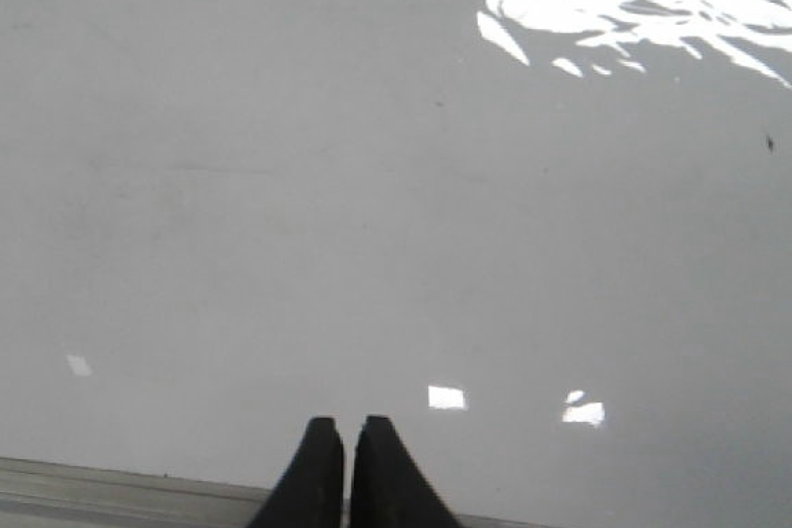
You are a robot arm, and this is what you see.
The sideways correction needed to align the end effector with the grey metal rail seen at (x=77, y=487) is six centimetres left.
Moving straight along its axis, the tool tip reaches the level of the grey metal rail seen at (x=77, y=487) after four centimetres.
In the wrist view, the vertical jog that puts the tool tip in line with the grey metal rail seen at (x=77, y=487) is three centimetres down.
